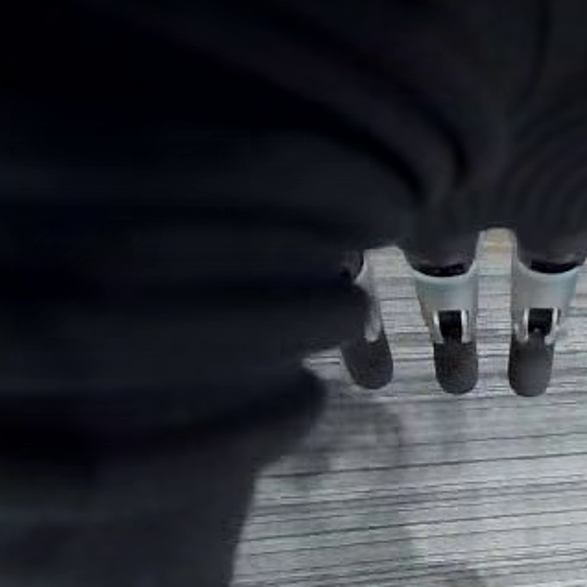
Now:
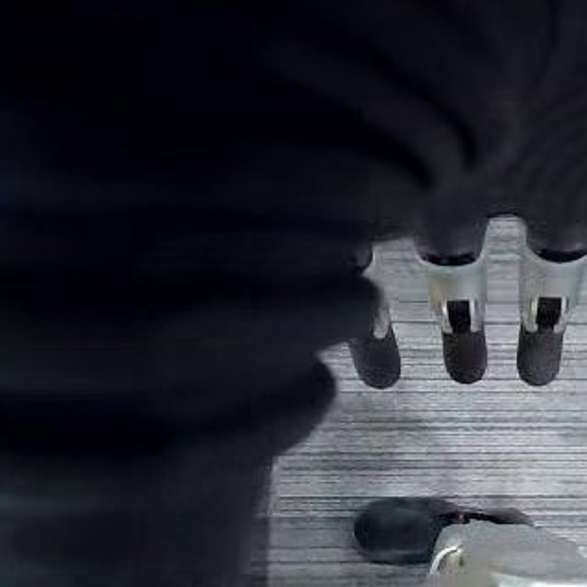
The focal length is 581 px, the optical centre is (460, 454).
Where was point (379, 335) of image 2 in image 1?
on the gripper
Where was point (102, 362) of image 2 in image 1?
on the gripper
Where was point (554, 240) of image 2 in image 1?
on the gripper
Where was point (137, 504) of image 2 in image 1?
on the gripper
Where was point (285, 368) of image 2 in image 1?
on the gripper
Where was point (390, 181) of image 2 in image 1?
on the gripper
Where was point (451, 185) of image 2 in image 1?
on the gripper
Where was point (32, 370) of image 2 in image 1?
on the gripper
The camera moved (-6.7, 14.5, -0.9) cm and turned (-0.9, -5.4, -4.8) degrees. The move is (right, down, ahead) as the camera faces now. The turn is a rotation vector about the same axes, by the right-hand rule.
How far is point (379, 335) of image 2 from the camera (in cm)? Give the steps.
In image 1: it moves with the camera, so can't triangulate
Estimated depth ≈ 22.8 cm
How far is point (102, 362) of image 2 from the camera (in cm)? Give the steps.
In image 1: it moves with the camera, so can't triangulate
Estimated depth ≈ 5.2 cm
